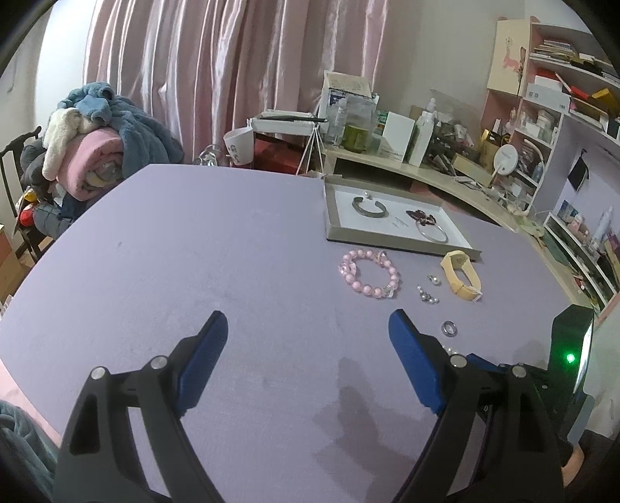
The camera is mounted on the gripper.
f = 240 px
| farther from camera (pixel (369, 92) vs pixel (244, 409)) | Pixel (369, 92). |
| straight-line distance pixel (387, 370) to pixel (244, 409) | 0.137 meters. |
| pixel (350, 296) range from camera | 0.271 meters. |
